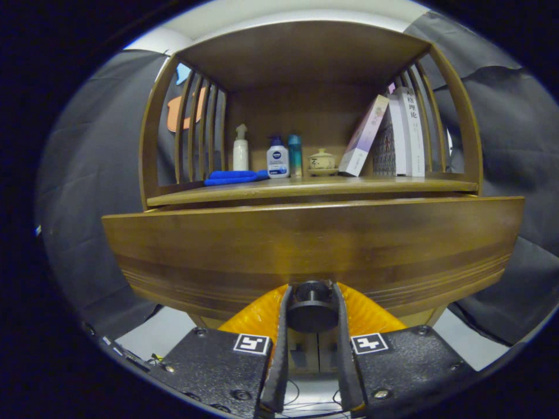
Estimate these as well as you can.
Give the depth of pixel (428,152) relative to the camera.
0.291 m

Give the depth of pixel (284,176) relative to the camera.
0.513 m

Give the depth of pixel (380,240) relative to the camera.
0.119 m

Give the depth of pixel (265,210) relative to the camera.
0.128 m

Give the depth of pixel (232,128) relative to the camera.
0.546 m

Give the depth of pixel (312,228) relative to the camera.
0.125 m

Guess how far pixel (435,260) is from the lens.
0.114 m

